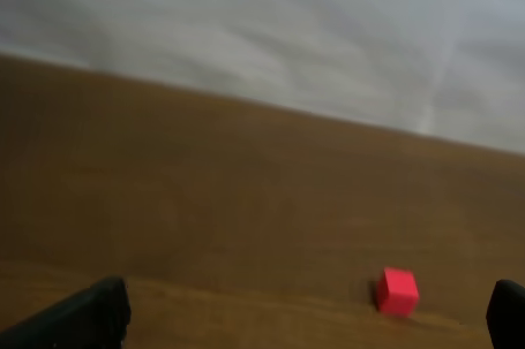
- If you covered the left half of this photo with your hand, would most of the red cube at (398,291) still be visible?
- Yes.
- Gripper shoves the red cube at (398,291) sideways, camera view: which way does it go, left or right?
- Right.
